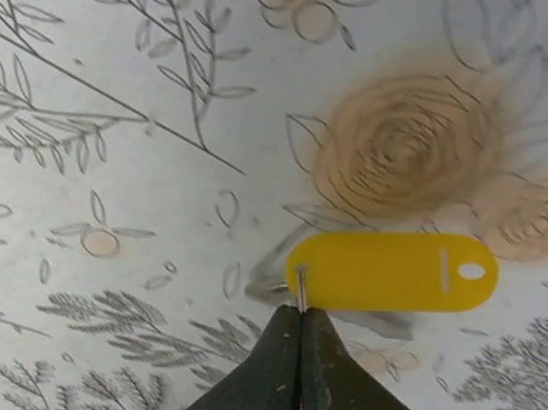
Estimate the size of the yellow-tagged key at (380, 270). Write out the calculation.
Actual size: about 5.3 cm
Endpoints: (287, 269), (498, 273)
Apparent size = sqrt((498 - 287)^2 + (273 - 269)^2) = 211 px
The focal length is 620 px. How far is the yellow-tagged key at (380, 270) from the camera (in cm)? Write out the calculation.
Depth = focal length * actual size / apparent size = 620 * 5.3 / 211 = 15.6 cm
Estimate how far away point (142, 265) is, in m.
0.16
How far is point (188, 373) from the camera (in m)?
0.19
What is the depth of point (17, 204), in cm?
14.4
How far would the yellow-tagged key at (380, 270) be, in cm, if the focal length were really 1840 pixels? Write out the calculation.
Depth = focal length * actual size / apparent size = 1840 * 5.3 / 211 = 46.2 cm
